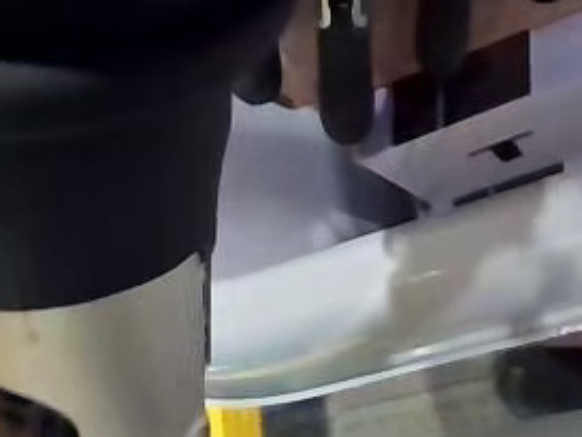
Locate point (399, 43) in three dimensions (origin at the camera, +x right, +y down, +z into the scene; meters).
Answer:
(0.030, -0.048, 0.170)

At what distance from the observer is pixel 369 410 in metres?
0.696

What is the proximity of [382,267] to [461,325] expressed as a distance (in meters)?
0.026

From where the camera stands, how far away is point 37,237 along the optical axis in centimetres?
6.6

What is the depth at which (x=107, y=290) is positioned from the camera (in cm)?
7.3

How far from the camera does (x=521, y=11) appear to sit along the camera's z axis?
0.167m

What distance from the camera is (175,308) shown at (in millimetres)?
80

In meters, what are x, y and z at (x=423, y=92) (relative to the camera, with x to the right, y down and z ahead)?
(0.038, -0.037, 0.181)

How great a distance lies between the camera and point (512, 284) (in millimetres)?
164

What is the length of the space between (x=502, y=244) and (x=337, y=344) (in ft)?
0.175

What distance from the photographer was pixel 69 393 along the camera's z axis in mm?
80

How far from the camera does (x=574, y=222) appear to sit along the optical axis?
0.159m

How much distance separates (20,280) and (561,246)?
13.1cm

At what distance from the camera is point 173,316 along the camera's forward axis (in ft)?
0.265

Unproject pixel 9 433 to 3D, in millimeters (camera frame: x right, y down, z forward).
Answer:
(-32, 24, 82)
